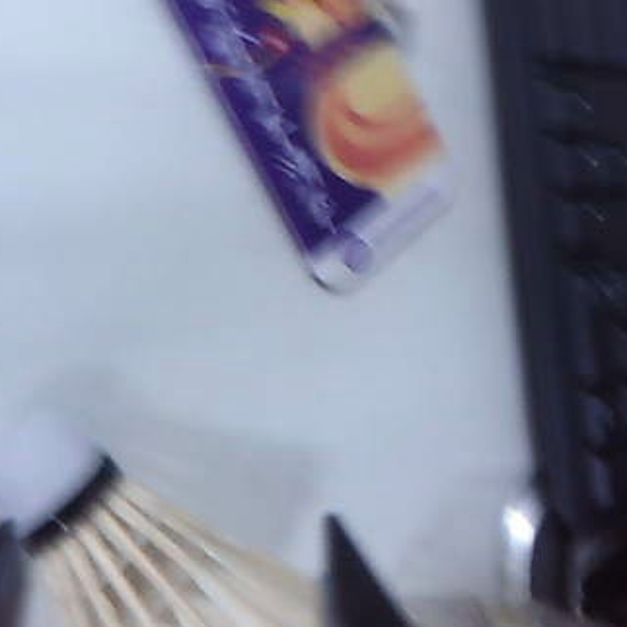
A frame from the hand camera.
how far is the hand from the keyboard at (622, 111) at the finger tips
A. 43.2 centimeters B. 114.0 centimeters C. 26.6 centimeters D. 70.1 centimeters

C

Going 7.1 centimeters along the direction the fingers point: short of the purple tag still?
A. Yes B. No

A

Is it a move to the right to line the TCP up with the purple tag?
A. No B. Yes

B

